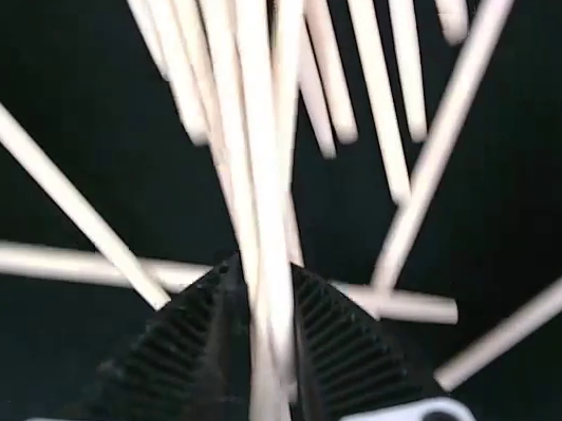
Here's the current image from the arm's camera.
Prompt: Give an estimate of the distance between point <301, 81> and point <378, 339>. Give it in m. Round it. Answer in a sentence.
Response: Between point <301, 81> and point <378, 339>, the distance is 0.07 m.

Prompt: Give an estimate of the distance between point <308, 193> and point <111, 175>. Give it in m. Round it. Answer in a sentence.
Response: Between point <308, 193> and point <111, 175>, the distance is 0.05 m.

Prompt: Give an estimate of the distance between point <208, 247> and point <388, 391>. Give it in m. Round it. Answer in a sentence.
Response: Between point <208, 247> and point <388, 391>, the distance is 0.07 m.

